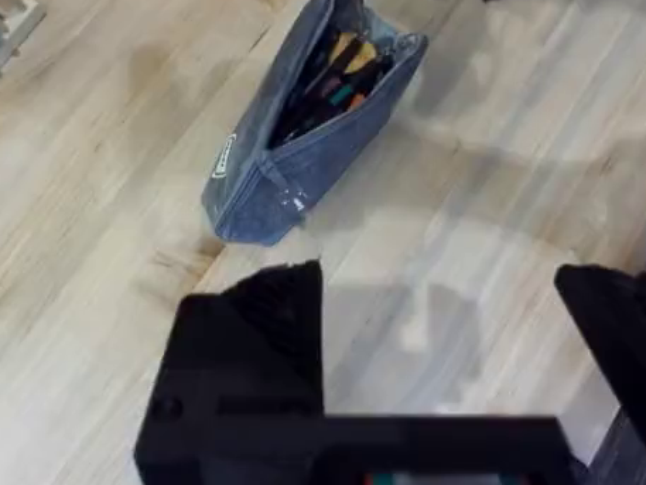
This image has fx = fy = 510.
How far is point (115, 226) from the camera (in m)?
0.45
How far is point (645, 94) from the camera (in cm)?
49.4
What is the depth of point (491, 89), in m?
0.49
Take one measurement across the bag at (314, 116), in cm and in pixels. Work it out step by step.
Actual size: about 23.0 cm
Endpoints: (243, 241), (374, 14)
Size in pixels = sqrt((374 - 243)^2 + (241 - 14)^2) = 262 px
